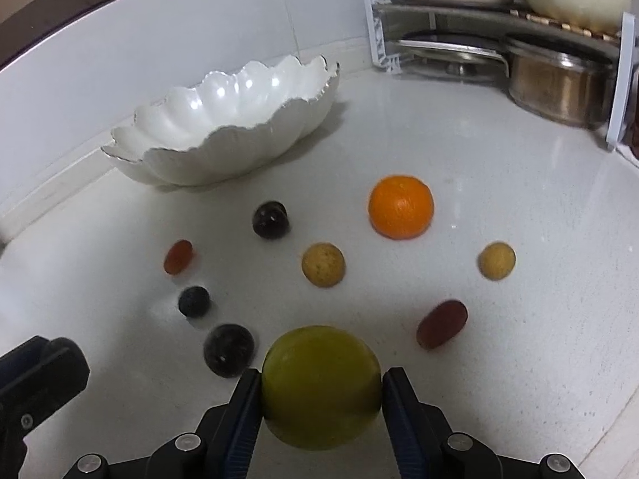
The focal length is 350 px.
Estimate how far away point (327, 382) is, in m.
0.105
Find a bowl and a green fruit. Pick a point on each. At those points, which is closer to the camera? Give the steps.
Bowl: pixel (220, 129), depth: about 24.2 cm
Green fruit: pixel (319, 374), depth: about 10.5 cm
Comparison: 10.5 < 24.2
Closer: green fruit
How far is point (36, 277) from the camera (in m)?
0.294
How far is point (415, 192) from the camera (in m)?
0.209
